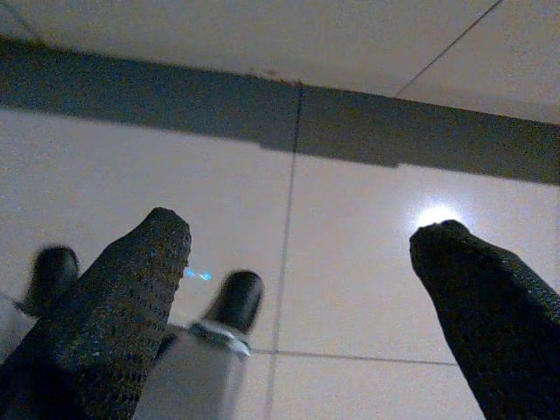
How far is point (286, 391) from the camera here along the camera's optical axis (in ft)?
1.970

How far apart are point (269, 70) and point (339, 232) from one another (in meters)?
0.310

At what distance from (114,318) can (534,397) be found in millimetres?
75

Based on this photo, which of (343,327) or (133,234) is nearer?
(133,234)

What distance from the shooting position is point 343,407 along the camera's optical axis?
608 millimetres

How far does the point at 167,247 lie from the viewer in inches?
3.36

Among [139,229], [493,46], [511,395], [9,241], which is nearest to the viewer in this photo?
[511,395]

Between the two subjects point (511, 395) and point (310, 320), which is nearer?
point (511, 395)

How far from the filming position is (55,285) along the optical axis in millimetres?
550

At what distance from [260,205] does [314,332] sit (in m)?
0.248

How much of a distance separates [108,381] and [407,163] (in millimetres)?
694

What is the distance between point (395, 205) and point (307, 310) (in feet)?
0.853

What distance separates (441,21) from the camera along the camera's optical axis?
414 mm

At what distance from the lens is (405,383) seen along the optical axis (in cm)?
62.6

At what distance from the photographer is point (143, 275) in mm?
72

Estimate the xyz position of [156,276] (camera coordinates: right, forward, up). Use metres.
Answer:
(-0.028, 0.079, -0.016)

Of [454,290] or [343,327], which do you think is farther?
[343,327]

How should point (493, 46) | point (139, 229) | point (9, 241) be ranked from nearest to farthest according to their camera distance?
point (139, 229) → point (493, 46) → point (9, 241)

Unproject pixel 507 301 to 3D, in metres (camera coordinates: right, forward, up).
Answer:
(0.044, 0.067, -0.019)

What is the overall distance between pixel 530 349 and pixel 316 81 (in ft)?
1.904

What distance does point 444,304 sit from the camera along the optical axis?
0.087 m

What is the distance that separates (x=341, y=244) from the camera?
0.649m

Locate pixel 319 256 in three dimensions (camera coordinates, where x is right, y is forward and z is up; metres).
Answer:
(0.075, 0.641, -0.095)
